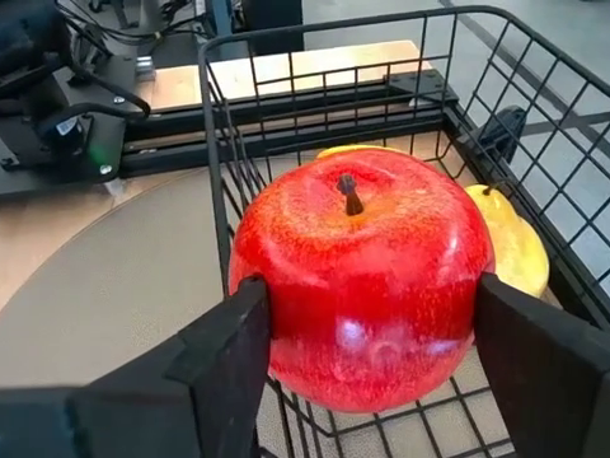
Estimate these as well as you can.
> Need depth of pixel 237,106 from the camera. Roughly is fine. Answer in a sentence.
The depth is 42 cm.
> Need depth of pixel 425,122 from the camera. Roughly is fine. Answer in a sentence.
The depth is 40 cm.
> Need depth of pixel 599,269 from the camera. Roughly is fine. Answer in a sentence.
The depth is 120 cm.
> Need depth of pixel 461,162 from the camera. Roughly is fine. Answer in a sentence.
The depth is 37 cm.
